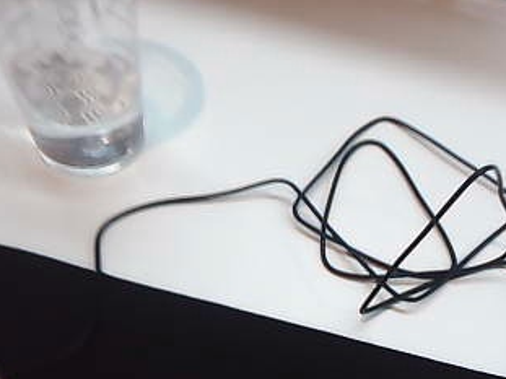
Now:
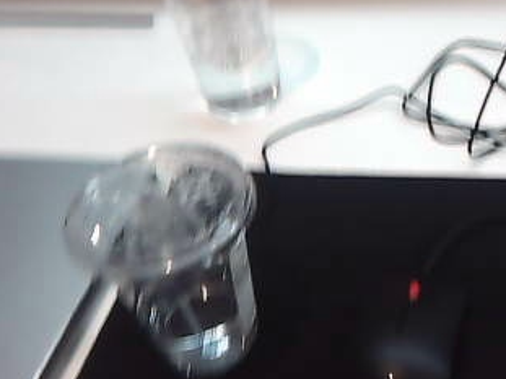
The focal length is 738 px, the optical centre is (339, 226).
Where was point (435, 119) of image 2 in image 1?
[330, 239]
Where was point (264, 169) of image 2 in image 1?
[92, 268]
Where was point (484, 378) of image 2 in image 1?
out of view
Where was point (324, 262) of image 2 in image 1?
out of view
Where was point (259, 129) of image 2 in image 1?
[101, 199]
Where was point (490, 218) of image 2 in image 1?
out of view
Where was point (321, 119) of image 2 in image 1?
[186, 199]
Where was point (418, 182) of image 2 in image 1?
[289, 339]
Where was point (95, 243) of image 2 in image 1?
out of view
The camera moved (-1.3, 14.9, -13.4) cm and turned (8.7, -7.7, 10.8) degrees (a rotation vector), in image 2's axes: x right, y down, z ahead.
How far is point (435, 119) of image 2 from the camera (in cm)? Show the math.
In image 1: (330, 239)
Lens distortion: small
Corrected for the turn = (330, 239) rotated by (-8.7, 7.7, -10.8) degrees = (443, 344)
Shift in y = 344 - 119 = 225 px
Pixels from centre = 344 - 226 = 118 px
Depth = (focal length · move down - pixels from centre · move ahead) / shift = (738 · 14.9 - 118 · (-13.4)) / 225 = (10996.2 - (-1581.2)) / 225 = 12577.4 / 225 = 55.9 cm
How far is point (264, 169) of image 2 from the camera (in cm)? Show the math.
In image 1: (92, 268)
Lens distortion: small
Corrected for the turn = (92, 268) rotated by (-8.7, 7.7, -10.8) degrees = (216, 415)
Shift in y = 415 - 169 = 246 px
Pixels from centre = 415 - 226 = 189 px
Depth = (focal length · move down - pixels from centre · move ahead) / shift = (738 · 14.9 - 189 · (-13.4)) / 246 = (10996.2 - (-2532.6)) / 246 = 13528.8 / 246 = 55.0 cm
